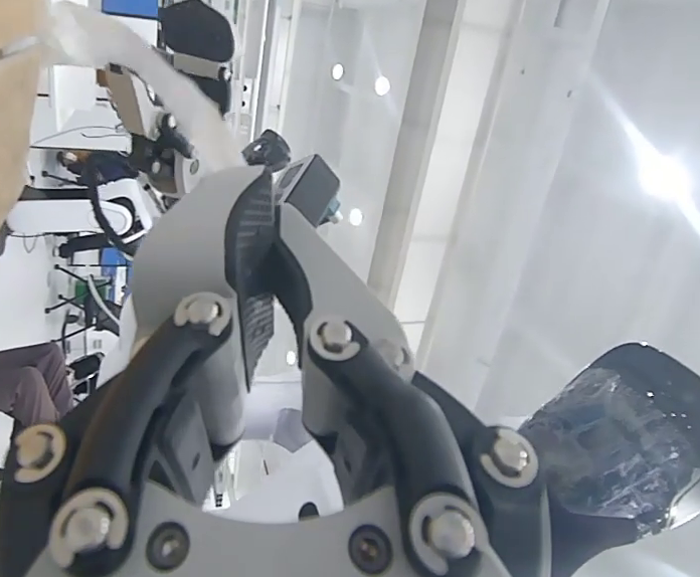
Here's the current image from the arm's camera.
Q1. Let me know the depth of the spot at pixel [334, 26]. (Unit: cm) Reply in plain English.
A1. Roughly 574 centimetres.

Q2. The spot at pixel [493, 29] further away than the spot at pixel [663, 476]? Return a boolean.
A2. True

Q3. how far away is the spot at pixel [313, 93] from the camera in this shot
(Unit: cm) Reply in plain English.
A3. Close to 613 centimetres.

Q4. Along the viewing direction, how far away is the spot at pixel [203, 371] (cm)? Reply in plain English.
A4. Somewhere near 9 centimetres.

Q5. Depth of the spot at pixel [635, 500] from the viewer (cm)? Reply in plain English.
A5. It's 54 centimetres away.

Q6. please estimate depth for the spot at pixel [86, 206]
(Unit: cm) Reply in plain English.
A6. 188 centimetres, roughly.

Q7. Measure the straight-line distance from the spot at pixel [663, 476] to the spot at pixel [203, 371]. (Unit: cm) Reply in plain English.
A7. Roughly 58 centimetres.

